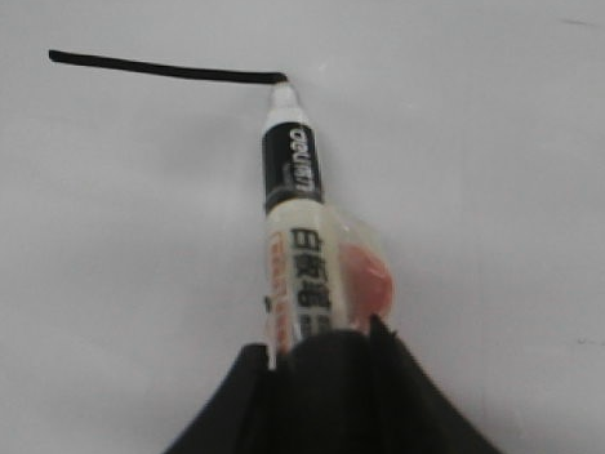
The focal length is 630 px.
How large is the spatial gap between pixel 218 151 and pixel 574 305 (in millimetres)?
120

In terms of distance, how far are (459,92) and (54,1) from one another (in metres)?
0.129

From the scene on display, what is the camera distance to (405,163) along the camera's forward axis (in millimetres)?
185

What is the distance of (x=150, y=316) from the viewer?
0.247 meters

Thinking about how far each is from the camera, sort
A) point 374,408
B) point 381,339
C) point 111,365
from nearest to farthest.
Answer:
point 374,408 < point 381,339 < point 111,365

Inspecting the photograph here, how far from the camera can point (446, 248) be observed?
0.643 feet

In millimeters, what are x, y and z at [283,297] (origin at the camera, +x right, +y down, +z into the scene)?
(-4, 15, 133)

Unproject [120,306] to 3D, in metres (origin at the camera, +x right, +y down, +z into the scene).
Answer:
(-0.070, 0.031, 0.248)

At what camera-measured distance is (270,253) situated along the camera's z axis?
146 millimetres

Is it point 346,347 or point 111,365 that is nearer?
point 346,347

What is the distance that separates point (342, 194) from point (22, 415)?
20.0 cm

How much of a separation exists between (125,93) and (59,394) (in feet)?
0.494

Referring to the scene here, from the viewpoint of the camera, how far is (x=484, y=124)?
174 mm

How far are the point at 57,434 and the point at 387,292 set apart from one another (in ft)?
0.606

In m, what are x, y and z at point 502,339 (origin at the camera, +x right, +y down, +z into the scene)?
(0.066, 0.037, 0.210)

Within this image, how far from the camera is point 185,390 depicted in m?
0.264

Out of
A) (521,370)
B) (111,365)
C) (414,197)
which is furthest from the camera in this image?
(111,365)

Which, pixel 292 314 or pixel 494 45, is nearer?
pixel 292 314

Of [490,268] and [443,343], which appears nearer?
[490,268]

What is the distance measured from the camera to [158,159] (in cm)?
20.8

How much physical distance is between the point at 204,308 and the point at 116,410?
0.264ft

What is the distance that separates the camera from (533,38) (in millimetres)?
166

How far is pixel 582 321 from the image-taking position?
0.198 metres
